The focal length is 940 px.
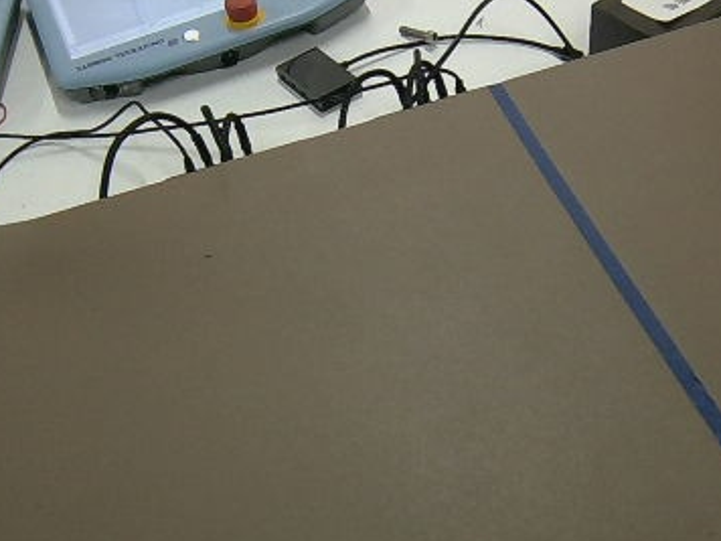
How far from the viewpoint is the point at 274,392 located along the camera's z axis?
0.492 m

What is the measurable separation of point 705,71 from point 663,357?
0.247 metres

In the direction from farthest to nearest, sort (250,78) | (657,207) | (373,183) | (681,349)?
(250,78), (373,183), (657,207), (681,349)

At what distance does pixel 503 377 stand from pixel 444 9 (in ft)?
1.714

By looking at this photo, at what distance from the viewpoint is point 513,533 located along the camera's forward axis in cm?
41.7

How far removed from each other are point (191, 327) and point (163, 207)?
105mm

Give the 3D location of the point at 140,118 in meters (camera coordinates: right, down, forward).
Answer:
(-0.175, -0.121, 0.775)

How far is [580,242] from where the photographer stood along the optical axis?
1.755 ft

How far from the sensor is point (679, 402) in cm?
45.2

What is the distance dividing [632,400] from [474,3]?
0.547 meters

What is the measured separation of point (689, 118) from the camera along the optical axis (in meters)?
0.596

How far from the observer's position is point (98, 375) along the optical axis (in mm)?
517

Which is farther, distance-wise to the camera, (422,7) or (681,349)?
(422,7)

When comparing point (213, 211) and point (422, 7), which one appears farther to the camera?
point (422, 7)

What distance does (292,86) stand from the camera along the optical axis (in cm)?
84.5

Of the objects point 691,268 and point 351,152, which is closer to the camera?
point 691,268

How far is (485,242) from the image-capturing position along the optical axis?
54.5cm

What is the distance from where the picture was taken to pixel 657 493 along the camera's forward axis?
1.380 ft

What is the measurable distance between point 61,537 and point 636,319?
31.0 centimetres

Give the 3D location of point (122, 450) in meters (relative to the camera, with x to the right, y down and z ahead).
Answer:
(-0.120, 0.092, 0.480)

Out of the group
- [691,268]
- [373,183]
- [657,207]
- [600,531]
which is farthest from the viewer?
[373,183]

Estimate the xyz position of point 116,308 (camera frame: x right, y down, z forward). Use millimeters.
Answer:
(-140, 23, 549)

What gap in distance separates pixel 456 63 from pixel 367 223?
324 millimetres
